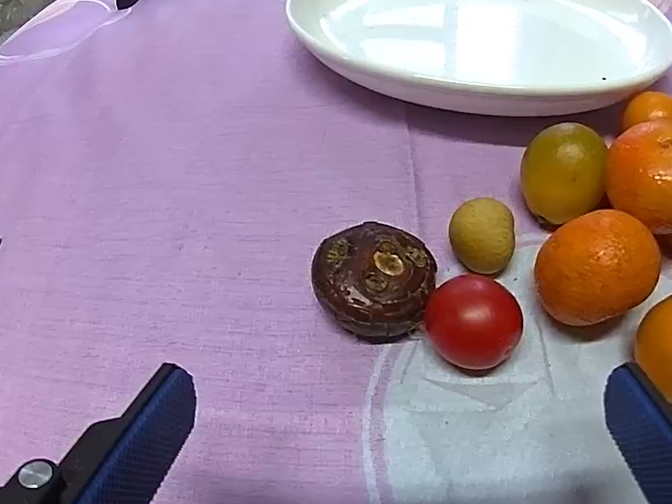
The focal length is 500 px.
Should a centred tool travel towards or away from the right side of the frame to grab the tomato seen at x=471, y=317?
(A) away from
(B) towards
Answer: (B)
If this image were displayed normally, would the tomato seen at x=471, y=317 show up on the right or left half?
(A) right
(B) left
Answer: (A)
